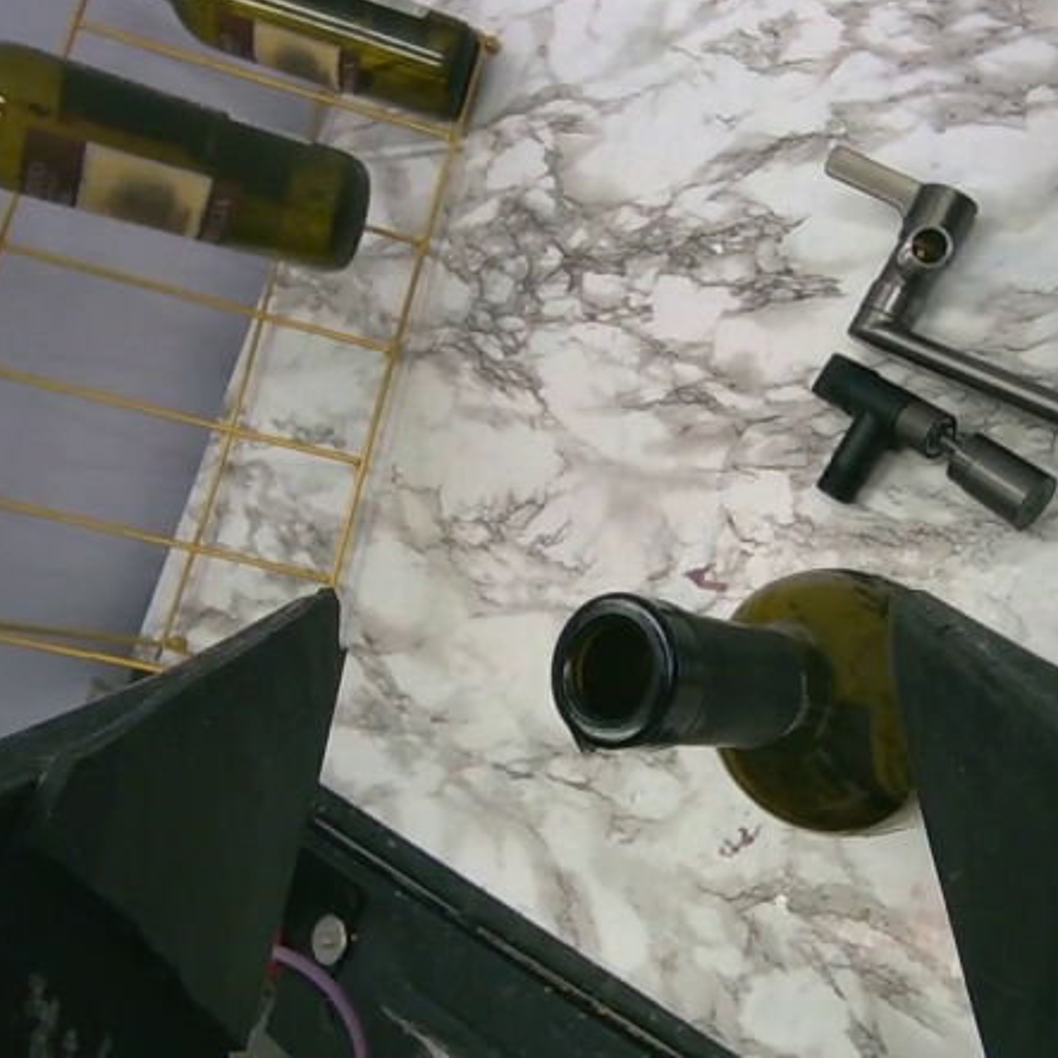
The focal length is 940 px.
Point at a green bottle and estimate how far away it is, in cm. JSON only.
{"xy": [48, 127], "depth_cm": 46.0}
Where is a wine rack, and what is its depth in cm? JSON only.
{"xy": [158, 646], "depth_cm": 76.2}
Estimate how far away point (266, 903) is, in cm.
12.0
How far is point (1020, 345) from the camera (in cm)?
44.4
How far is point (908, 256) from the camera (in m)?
0.430
